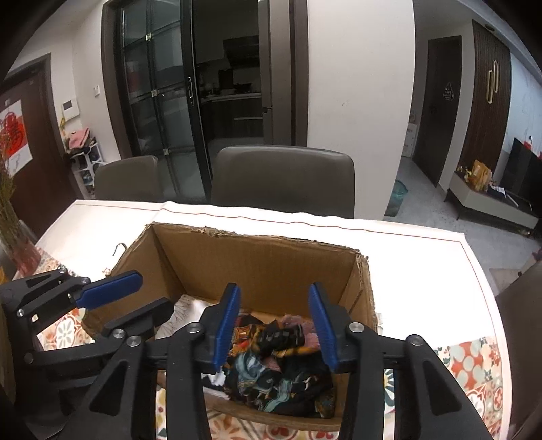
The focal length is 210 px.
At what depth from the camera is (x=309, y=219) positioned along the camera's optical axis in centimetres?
44.0

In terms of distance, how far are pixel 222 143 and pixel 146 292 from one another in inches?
122.09

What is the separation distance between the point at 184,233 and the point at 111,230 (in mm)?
421

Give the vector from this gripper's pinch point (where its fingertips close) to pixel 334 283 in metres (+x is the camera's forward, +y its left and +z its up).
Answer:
(0.077, -0.061, -0.015)

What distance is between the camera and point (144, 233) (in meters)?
0.201

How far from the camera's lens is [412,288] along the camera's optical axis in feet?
0.983

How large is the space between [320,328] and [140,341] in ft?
0.257

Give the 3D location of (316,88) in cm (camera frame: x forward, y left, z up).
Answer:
(89.8, -22.6, 76.8)

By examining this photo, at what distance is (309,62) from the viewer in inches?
31.54

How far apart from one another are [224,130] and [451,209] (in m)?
3.339

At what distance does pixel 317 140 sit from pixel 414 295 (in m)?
1.040

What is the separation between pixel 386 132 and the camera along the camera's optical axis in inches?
37.86

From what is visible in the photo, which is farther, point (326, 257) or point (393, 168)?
point (393, 168)

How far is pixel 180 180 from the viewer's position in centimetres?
163.1

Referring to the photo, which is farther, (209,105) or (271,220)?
(209,105)

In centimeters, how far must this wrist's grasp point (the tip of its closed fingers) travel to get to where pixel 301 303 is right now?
12.6

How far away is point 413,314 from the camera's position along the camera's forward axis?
0.262m

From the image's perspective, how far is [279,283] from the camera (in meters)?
0.224

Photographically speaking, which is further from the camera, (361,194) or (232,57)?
(232,57)

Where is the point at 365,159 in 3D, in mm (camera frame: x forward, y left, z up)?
(1110, -546, 443)

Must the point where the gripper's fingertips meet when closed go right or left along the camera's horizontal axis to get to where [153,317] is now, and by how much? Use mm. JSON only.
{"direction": "left", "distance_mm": 73}

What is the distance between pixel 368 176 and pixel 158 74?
161.9cm

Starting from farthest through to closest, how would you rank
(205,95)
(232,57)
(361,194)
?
(205,95) > (232,57) > (361,194)

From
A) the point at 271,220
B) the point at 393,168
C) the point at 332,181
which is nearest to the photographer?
the point at 271,220

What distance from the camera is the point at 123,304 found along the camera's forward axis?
166mm

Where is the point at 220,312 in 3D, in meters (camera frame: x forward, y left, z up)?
(0.091, 0.025, -0.037)

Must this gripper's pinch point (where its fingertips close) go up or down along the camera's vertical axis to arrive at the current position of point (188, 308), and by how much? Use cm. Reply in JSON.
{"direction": "down", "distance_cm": 6.5}
